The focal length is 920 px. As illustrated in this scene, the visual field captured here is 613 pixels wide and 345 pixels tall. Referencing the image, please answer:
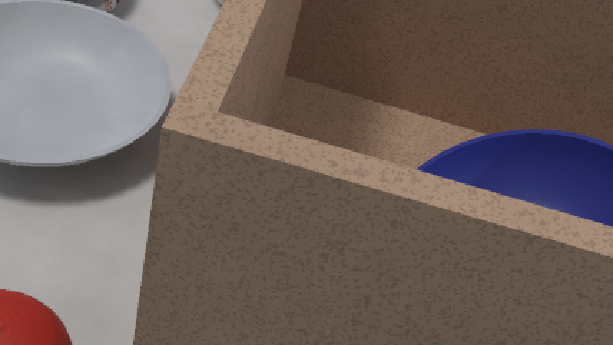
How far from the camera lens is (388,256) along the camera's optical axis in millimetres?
284

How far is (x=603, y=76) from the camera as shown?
0.514 m

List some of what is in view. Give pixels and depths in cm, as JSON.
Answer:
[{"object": "bowl", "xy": [37, 82], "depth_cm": 51.0}]

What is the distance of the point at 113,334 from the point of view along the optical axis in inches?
16.32

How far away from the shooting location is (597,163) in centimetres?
44.8

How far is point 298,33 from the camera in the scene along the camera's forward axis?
0.537 metres

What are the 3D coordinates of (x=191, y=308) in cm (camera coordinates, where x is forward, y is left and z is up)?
(32.1, 3.9, -4.7)

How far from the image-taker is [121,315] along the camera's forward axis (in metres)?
0.422

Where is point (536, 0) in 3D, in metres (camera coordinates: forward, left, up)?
(0.490, -0.125, 0.093)

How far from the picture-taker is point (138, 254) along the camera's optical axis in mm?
448

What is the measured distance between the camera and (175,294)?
31.7cm
